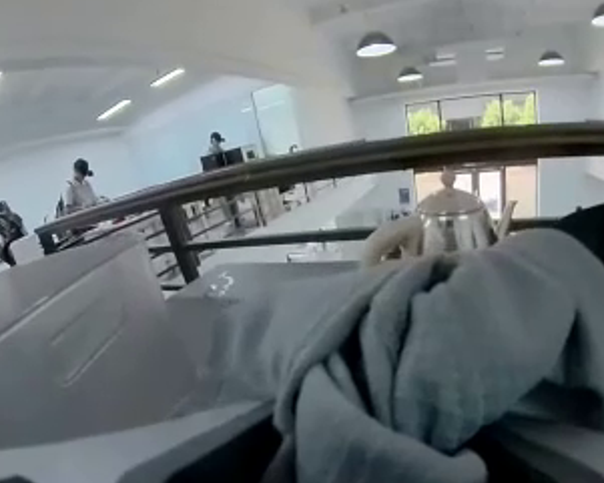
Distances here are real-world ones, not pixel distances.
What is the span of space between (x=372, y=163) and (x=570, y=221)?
17.70 inches

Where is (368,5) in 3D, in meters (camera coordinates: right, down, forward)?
(0.958, -4.112, 4.410)

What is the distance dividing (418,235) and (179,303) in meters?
0.58

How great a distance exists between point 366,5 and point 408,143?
545.4cm

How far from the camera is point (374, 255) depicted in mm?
370

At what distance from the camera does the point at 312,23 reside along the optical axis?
496.1 centimetres

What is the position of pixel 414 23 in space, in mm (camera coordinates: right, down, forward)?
(1964, -4262, 4842)

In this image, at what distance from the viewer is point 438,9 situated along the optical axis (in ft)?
14.49

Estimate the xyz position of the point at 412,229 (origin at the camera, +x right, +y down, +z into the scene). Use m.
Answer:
(0.138, -0.016, 0.363)

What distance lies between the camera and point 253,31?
3.73 meters

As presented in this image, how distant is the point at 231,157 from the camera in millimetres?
4513

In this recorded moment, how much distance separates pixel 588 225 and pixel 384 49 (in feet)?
12.54

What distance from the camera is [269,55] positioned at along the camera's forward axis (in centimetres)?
406.9

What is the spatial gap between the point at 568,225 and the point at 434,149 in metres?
0.33

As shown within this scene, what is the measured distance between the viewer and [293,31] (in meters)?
4.55

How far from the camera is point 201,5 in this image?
291.2 centimetres

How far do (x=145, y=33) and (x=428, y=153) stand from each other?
300.5 cm

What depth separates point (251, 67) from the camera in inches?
148.65
